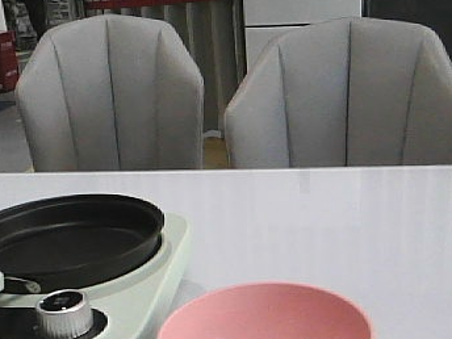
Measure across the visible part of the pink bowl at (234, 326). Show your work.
Physical size ≈ 12.9 cm
Opposite edges: (162, 327), (371, 334)
Size in the image = √((371 − 162)² + (334 − 327)²) = 209 px
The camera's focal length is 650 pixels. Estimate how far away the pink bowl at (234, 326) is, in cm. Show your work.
Distance from the camera = focal length × physical size ÷ size in the image = 650 × 12.9 ÷ 209 = 40.1 cm
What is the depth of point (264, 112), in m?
1.31
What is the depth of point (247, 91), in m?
1.29
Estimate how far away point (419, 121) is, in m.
1.25
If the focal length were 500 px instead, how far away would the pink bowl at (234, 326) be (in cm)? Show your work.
Distance from the camera = focal length × physical size ÷ size in the image = 500 × 12.9 ÷ 209 = 30.9 cm
